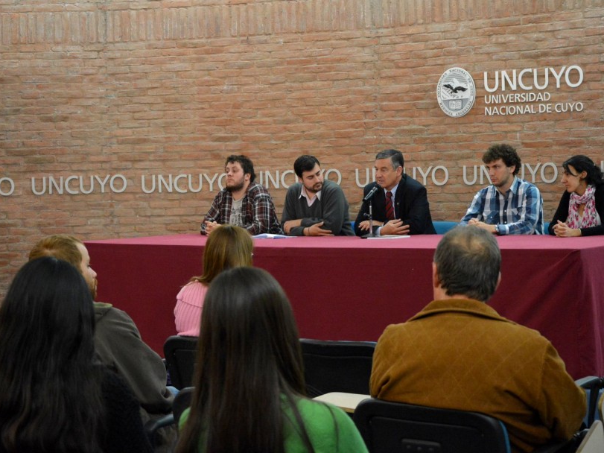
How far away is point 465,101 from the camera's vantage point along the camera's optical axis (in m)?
6.82

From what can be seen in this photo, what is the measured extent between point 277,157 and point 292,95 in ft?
1.95

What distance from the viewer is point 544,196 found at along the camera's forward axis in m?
6.59

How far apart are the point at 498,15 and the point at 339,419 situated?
19.7 feet

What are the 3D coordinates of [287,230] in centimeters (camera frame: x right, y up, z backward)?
(-11, -3, -573)

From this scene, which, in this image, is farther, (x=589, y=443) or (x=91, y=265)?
(x=91, y=265)

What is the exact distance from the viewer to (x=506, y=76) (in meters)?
6.68

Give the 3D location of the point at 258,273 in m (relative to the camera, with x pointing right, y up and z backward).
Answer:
(-0.08, -0.08, -1.37)

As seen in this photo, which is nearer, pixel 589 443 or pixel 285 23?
pixel 589 443

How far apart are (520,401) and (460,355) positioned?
18 cm

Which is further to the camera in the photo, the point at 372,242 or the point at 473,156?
the point at 473,156

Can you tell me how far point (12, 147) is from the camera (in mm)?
7769

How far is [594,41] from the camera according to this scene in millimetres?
6405

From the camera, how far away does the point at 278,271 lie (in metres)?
4.33

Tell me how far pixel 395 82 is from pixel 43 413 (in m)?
5.99

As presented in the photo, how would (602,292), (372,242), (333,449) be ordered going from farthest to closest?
(372,242)
(602,292)
(333,449)

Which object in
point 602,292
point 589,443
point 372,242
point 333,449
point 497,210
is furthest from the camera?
point 497,210

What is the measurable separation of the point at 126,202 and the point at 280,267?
374 centimetres

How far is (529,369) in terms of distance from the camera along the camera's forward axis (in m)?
1.84

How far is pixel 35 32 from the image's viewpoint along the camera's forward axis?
7708mm

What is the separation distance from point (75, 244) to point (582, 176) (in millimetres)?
3337

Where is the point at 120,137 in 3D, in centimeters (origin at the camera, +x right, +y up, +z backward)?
(-178, 87, -765)

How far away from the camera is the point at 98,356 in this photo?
7.87ft
